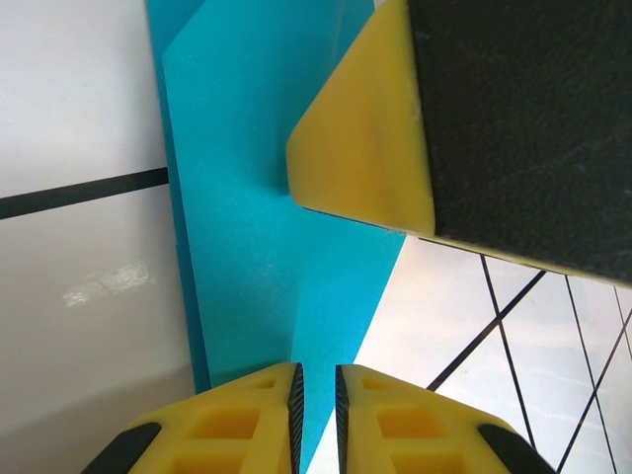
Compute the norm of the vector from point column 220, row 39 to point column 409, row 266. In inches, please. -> ~4.0 in
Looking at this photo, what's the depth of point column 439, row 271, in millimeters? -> ~164 mm
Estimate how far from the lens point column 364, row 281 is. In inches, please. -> ~5.2 in
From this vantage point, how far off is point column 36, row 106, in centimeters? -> ~7.9 cm
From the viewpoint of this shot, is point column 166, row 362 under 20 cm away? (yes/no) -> yes
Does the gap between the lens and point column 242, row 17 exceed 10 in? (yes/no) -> no
